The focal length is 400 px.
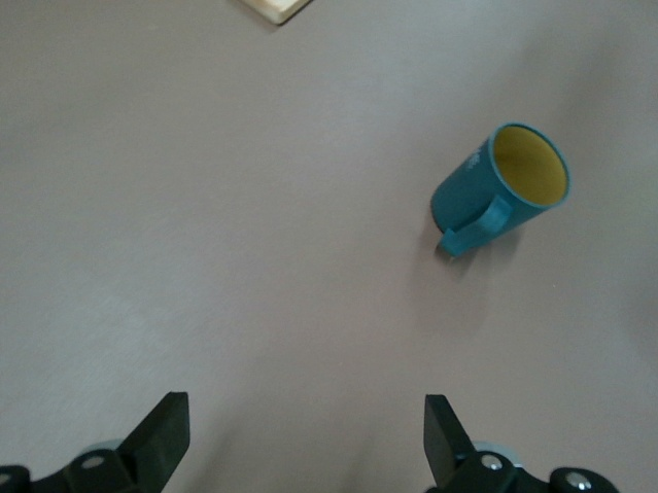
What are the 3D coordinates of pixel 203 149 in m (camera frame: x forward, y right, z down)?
(0.344, -0.108, -0.083)

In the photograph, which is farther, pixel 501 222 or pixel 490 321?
pixel 490 321

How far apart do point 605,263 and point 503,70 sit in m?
0.278

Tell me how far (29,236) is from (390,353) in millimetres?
280

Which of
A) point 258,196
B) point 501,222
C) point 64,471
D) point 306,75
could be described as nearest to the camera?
point 64,471

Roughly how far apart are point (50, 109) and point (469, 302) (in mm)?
388

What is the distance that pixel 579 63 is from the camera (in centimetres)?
58.9

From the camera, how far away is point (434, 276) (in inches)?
14.45

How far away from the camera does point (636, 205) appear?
0.502 m

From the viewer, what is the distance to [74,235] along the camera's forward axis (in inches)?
11.27

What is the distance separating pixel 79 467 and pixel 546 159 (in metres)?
0.376

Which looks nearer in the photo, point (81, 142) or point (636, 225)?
point (81, 142)

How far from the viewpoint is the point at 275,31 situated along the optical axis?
0.423m

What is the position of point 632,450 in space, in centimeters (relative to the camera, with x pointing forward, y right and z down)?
(36.0, 28.0, 18.8)

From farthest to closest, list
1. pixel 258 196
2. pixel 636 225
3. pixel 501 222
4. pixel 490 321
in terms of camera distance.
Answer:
pixel 636 225 → pixel 490 321 → pixel 258 196 → pixel 501 222

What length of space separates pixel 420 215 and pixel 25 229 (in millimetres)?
322

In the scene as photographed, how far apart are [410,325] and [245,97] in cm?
25.9

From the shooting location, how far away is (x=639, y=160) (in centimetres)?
54.5

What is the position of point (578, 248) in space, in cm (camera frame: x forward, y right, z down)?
(44.0, 27.8, 0.2)

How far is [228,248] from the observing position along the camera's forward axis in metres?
0.317

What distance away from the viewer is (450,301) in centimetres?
36.2

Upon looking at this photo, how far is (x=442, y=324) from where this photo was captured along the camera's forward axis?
0.350m
